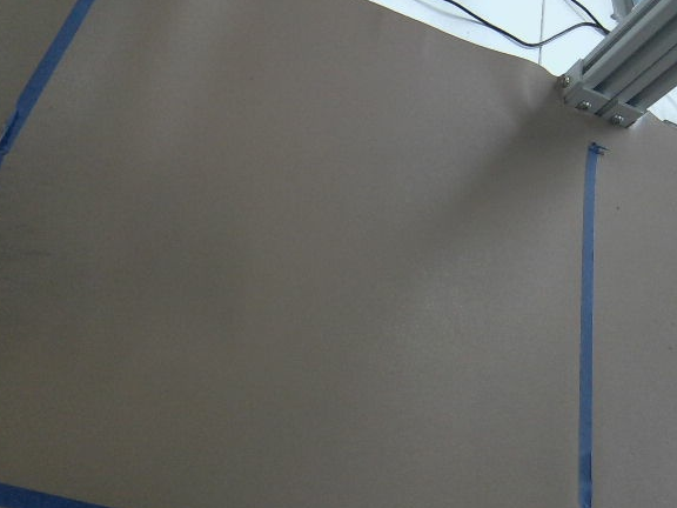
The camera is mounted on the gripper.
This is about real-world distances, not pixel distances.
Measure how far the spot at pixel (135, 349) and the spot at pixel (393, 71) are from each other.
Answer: Straight line: 27.9 cm.
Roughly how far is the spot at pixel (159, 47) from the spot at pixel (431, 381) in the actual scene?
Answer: I'd say 28.7 cm.
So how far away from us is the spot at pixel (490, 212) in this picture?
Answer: I'd say 40.3 cm.
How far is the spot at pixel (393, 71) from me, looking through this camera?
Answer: Close to 42.7 cm.
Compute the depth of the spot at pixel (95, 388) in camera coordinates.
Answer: The camera is 28.7 cm from the spot at pixel (95, 388).
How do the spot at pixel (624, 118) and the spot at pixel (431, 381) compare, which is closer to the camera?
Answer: That would be the spot at pixel (431, 381).
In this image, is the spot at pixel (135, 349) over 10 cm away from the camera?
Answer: yes
